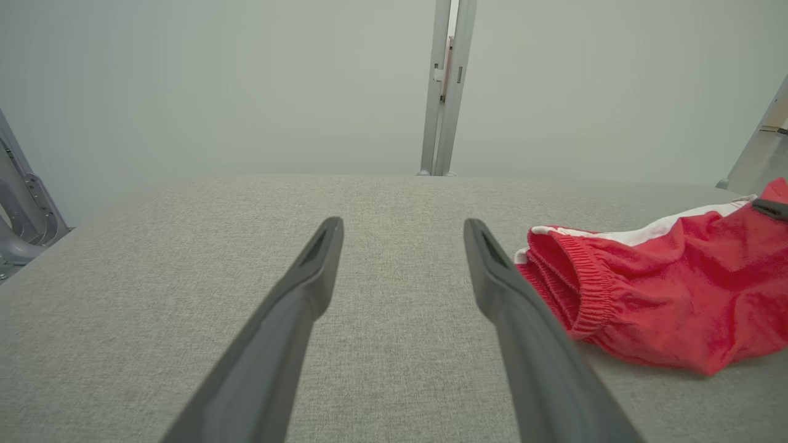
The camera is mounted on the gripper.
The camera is 8 inches above the table.
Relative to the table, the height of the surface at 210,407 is 6 inches.
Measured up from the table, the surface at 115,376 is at 0 inches.
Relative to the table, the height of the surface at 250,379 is 6 inches.
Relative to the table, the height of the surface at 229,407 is 6 inches.
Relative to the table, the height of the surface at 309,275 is 6 inches.
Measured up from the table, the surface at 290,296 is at 6 inches.
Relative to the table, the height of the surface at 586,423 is 6 inches.
